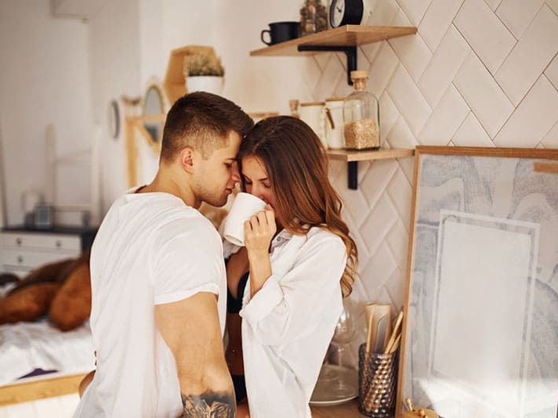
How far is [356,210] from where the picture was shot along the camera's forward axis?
192 centimetres

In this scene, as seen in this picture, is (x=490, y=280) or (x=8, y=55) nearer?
(x=490, y=280)

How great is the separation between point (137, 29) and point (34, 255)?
228 cm

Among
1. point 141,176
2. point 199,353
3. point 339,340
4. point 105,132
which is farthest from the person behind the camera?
point 105,132

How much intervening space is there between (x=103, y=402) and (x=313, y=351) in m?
0.56

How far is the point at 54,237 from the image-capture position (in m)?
5.19

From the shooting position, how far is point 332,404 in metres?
1.76

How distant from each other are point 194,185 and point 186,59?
1.15 m

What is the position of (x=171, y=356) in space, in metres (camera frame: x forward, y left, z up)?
(1.45, 0.27, -0.37)

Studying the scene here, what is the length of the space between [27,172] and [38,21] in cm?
145

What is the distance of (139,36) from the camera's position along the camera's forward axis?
4.16 meters

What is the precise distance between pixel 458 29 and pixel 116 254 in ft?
3.35

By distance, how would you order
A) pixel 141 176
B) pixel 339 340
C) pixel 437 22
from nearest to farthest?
pixel 437 22 < pixel 339 340 < pixel 141 176

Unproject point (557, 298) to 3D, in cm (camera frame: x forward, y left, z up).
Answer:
(126, -61, -20)

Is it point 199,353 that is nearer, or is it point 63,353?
point 199,353

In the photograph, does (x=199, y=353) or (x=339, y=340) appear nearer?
(x=199, y=353)

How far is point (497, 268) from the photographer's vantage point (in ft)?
4.57

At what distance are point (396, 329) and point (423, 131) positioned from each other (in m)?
0.56

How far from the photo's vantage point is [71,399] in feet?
9.95

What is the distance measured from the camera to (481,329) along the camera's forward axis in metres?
1.43

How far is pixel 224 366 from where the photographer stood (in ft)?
4.32

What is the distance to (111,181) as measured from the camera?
535 cm

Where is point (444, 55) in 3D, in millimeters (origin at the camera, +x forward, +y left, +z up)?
(1515, -433, 402)
